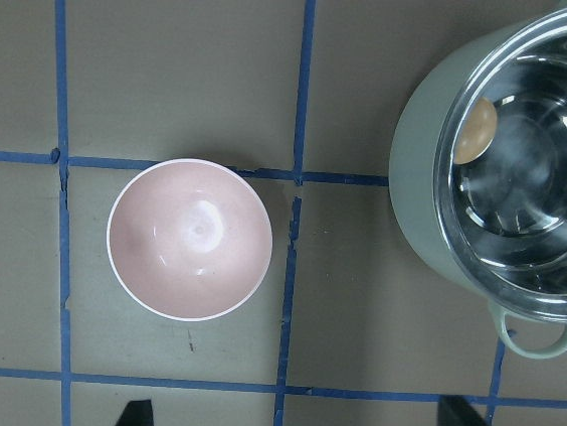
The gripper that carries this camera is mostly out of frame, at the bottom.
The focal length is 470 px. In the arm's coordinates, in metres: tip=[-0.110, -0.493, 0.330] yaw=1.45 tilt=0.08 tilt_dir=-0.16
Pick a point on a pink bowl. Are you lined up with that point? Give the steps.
Pink bowl: pixel (189, 231)
Where the gripper would land: (270, 252)
Offset right in the picture: about -0.082 m
Offset up in the picture: about 0.011 m
Picture right, in the arm's axes = (cos(yaw), sin(yaw)) = (cos(1.45), sin(1.45)) = (0.121, 0.993)
Picture up, in the arm's axes = (-sin(yaw), cos(yaw)) = (-0.993, 0.121)
Move = offset right * picture right + offset up * picture up = -0.082 * (0.121, 0.993) + 0.011 * (-0.993, 0.121) = (-0.021, -0.080) m
Target = tip + move = (-0.110, -0.493) + (-0.021, -0.080) = (-0.131, -0.573) m
Length of the move = sqrt((-0.021)^2 + (-0.080)^2) = 0.083 m
Lined up (within 0.02 m)? 0.083 >= 0.02, so no
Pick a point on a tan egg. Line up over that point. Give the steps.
Tan egg: pixel (478, 133)
Where the gripper would land: (270, 252)
Offset right in the picture: about 0.178 m
Offset up in the picture: about 0.102 m
Picture right, in the arm's axes = (cos(yaw), sin(yaw)) = (cos(1.45), sin(1.45)) = (0.121, 0.993)
Picture up, in the arm's axes = (-sin(yaw), cos(yaw)) = (-0.993, 0.121)
Move = offset right * picture right + offset up * picture up = 0.178 * (0.121, 0.993) + 0.102 * (-0.993, 0.121) = (-0.080, 0.189) m
Target = tip + move = (-0.110, -0.493) + (-0.080, 0.189) = (-0.190, -0.304) m
Length of the move = sqrt((-0.080)^2 + 0.189^2) = 0.205 m
Lined up already (within 0.02 m)? 0.205 >= 0.02, so no
